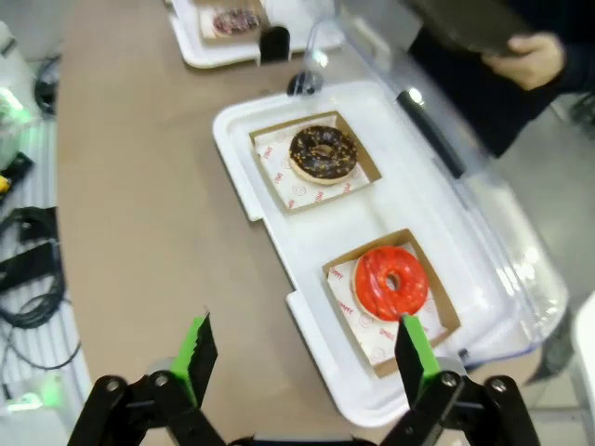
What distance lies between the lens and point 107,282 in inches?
14.47

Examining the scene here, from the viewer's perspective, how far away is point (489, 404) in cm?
7.9

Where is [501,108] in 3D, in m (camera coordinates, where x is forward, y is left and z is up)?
(0.554, -0.403, 0.241)

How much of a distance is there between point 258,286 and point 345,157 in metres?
0.20

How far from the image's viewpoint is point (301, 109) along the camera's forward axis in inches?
19.86

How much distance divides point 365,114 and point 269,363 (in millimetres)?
406

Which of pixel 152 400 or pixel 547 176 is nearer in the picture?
pixel 152 400

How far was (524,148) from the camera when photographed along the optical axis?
1.97 m

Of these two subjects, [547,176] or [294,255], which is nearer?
[294,255]

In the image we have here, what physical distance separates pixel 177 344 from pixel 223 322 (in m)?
0.06

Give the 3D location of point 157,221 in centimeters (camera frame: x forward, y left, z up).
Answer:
(40.9, 18.1, 1.1)

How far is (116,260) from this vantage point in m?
0.38

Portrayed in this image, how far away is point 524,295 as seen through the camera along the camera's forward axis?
9.79 inches

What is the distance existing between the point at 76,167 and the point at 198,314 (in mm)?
290

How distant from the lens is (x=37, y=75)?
2.010ft

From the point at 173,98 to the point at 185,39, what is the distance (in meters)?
0.13

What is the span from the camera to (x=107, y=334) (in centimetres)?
34.4

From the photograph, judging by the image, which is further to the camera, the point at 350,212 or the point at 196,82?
the point at 196,82

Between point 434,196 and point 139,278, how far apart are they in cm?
42.8

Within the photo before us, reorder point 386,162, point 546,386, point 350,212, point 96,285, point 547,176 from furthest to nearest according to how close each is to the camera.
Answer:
1. point 547,176
2. point 546,386
3. point 386,162
4. point 350,212
5. point 96,285

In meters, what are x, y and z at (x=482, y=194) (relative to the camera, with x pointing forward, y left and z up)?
(0.265, -0.162, 0.031)

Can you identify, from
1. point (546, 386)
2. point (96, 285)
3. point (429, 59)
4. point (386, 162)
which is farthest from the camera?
point (546, 386)

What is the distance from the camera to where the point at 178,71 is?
518 mm
